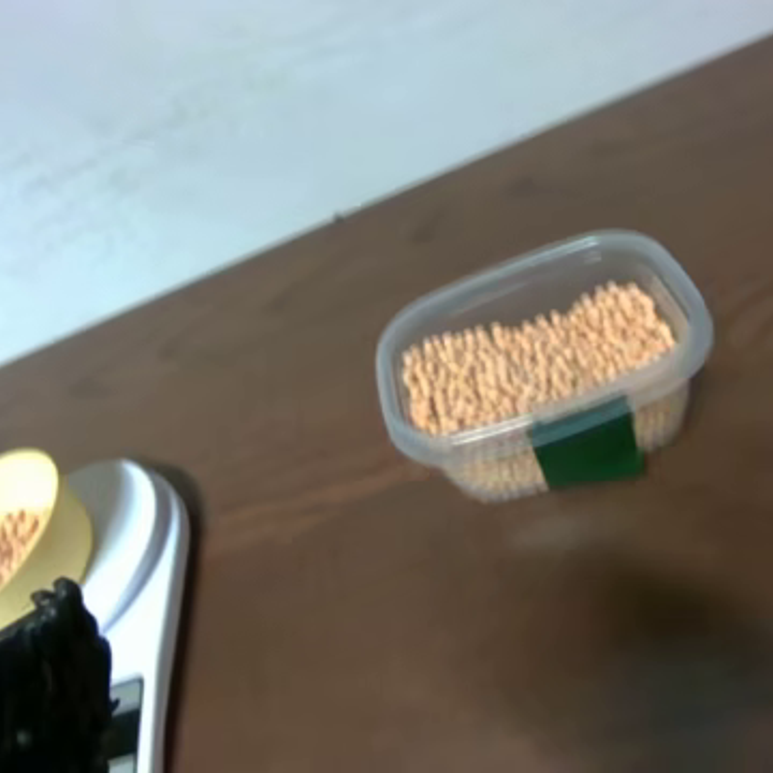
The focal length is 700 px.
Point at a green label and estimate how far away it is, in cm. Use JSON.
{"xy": [585, 443], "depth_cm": 32.6}
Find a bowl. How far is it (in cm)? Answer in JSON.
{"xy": [11, 484], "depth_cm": 42.3}
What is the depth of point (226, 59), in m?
0.561
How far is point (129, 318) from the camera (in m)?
0.678
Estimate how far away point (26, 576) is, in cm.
34.3
